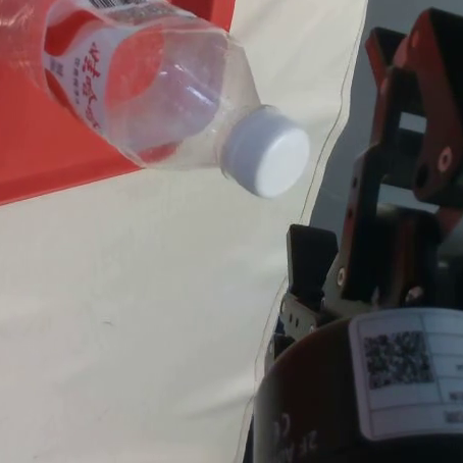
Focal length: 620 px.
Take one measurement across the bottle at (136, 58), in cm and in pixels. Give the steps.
Physical span ≈ 6.6 cm
Edges: (86, 124), (176, 7)
Span in pixels = √((176 − 86)² + (124 − 7)²) = 148 px
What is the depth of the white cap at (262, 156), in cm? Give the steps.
Physical span ≈ 3.1 cm
Edges: (242, 185), (290, 120)
Span in pixels = √((290 − 242)² + (185 − 120)²) = 81 px
Distance = focal length × physical span ÷ span in pixels = 620 × 3.1 ÷ 81 = 23.7 cm
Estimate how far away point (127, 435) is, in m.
0.720
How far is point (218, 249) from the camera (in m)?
0.660
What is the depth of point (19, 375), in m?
0.541
